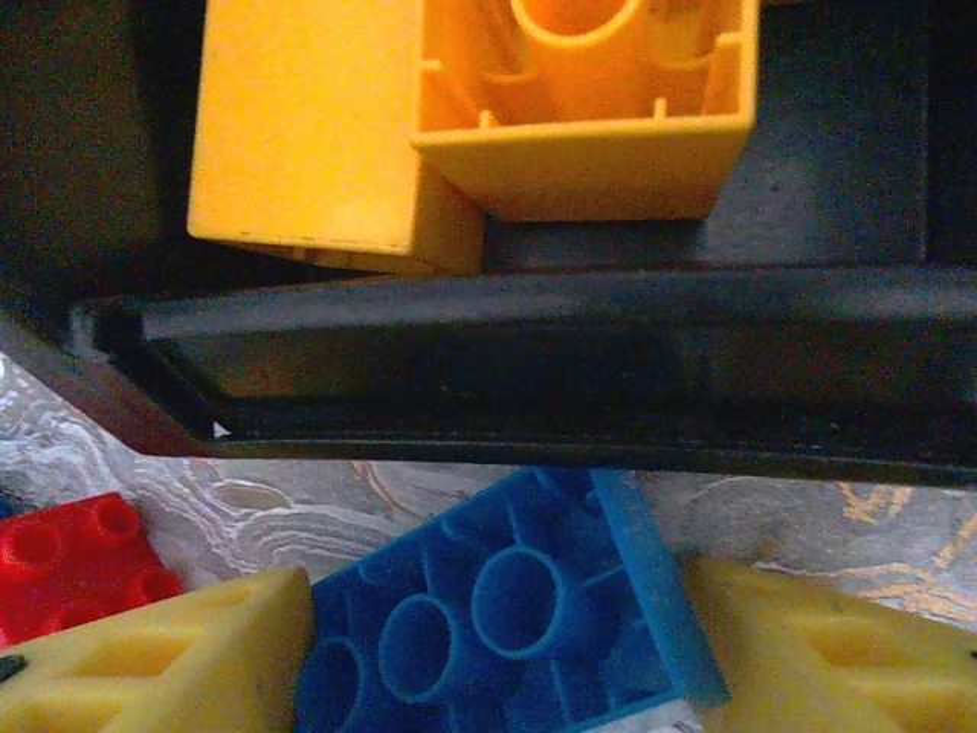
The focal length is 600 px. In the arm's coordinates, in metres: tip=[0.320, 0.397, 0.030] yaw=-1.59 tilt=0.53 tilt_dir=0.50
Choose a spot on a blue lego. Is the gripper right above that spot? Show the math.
Blue lego: pixel (530, 611)
Going straight down, the gripper lands at: (497, 592)
Error right in the image ≈ 0.007 m
Error up in the image ≈ 0.001 m
Image right, in the arm's axes = (cos(yaw), sin(yaw)) = (cos(-1.59), sin(-1.59)) = (-0.019, -1.000)
Image up, in the arm's axes = (-sin(yaw), cos(yaw)) = (1.000, -0.019)
Move = error right × image right + error up × image up = 0.007 × (-0.019, -1.000) + 0.001 × (1.000, -0.019) = (0.001, -0.007) m
Target = tip + move = (0.320, 0.397) + (0.001, -0.007) = (0.321, 0.390) m
Length of the move = √(0.001² + (-0.007)²) = 0.007 m
Lined up (within 0.02 m)? 0.007 < 0.02, so yes
